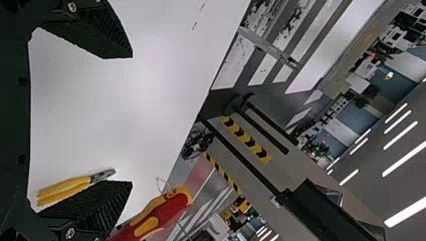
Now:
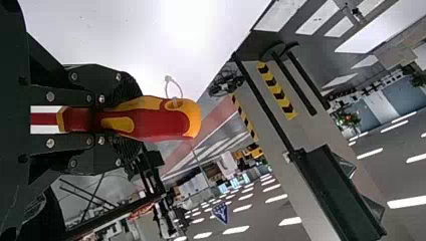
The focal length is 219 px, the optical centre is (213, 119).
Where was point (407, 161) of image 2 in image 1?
[383, 175]
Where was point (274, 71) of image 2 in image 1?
[239, 122]
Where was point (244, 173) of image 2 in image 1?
[238, 233]
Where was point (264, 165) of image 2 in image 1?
[256, 217]
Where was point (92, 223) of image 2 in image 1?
out of view
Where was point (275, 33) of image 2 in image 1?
[231, 89]
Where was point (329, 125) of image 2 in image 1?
[303, 159]
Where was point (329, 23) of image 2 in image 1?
[273, 72]
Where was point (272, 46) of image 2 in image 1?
[231, 100]
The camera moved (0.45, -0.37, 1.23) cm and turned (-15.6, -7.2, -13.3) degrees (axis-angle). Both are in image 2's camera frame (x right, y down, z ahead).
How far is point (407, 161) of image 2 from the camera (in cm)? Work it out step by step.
In image 1: (383, 175)
Lens distortion: small
Without the rotation = (383, 175) rotated by (15.6, 7.2, 13.3) degrees = (408, 160)
Shift in x = 408 - 407 = 1 px, too small to triangulate
Depth ~ 513.9 cm
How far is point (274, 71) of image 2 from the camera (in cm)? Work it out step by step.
In image 1: (239, 122)
Lens distortion: small
Without the rotation = (239, 122) rotated by (15.6, 7.2, 13.3) degrees = (274, 71)
Shift in x = 274 - 274 = 0 px, too small to triangulate
Depth ~ 275.9 cm
